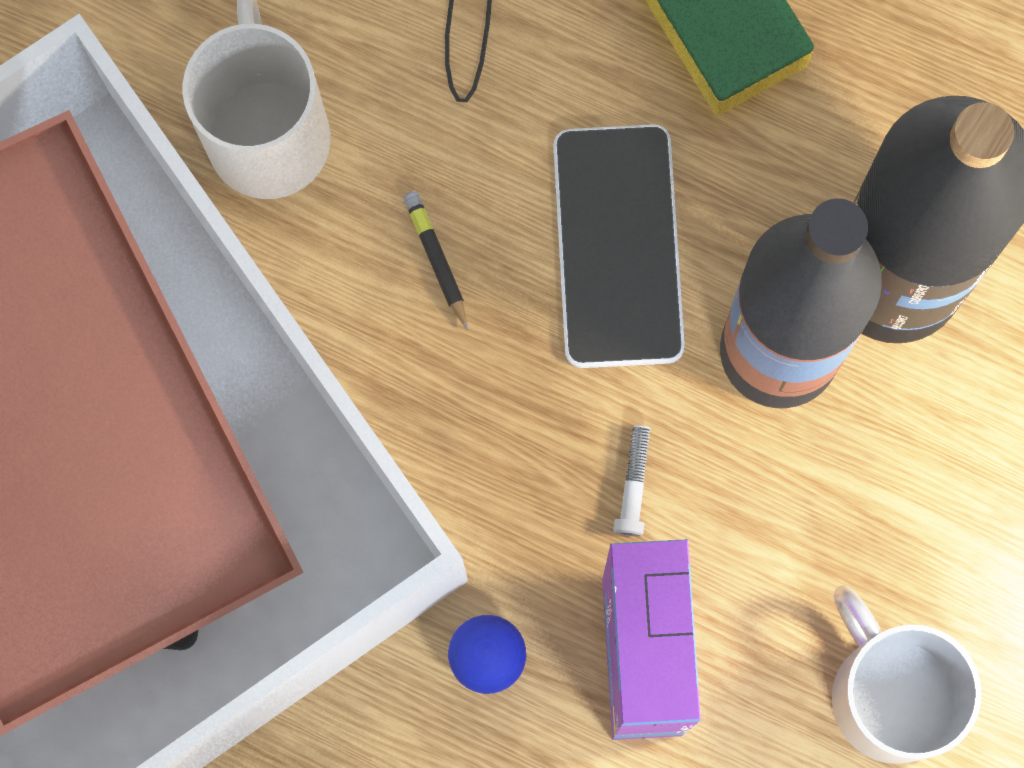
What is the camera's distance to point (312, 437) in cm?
150.1

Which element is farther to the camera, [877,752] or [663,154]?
[663,154]

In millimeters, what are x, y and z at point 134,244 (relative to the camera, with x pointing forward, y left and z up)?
(1397, 220, 81)

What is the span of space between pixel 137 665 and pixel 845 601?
1.422 feet

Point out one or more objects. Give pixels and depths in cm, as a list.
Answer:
- phone (618, 246): 151.7 cm
- box (650, 640): 129.9 cm

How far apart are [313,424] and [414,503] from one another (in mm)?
152

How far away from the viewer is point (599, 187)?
152.4 centimetres

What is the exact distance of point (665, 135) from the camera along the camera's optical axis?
5.021ft

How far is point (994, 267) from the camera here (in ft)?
4.987

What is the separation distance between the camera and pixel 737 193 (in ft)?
5.023

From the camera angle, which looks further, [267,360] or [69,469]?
[267,360]

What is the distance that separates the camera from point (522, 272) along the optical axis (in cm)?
152.3

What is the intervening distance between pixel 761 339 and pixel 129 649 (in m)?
0.410

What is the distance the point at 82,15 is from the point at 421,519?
43.3 cm

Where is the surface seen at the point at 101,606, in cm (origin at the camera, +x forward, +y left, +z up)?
(140.1, 24.0, -13.0)

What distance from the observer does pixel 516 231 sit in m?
1.528

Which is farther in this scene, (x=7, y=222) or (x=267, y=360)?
(x=267, y=360)

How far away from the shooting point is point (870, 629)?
1.408 meters
